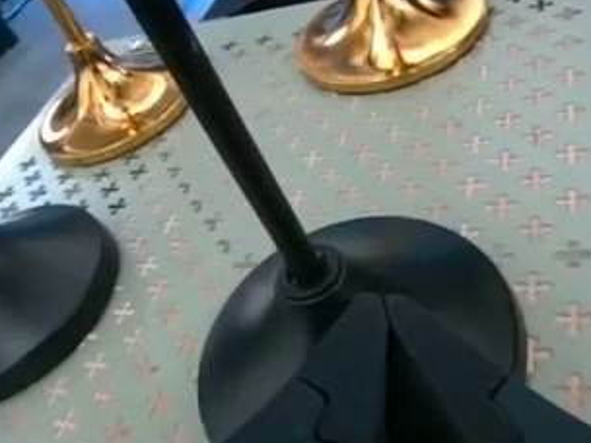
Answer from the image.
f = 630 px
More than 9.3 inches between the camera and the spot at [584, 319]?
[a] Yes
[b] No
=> b
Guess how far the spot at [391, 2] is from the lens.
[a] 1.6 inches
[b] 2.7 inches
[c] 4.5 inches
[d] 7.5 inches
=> d
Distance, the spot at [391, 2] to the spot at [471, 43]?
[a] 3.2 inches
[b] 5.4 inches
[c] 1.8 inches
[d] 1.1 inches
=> d
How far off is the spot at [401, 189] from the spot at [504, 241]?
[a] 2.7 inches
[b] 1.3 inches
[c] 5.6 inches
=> b
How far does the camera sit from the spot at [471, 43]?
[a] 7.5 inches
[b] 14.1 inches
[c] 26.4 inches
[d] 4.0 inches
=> a
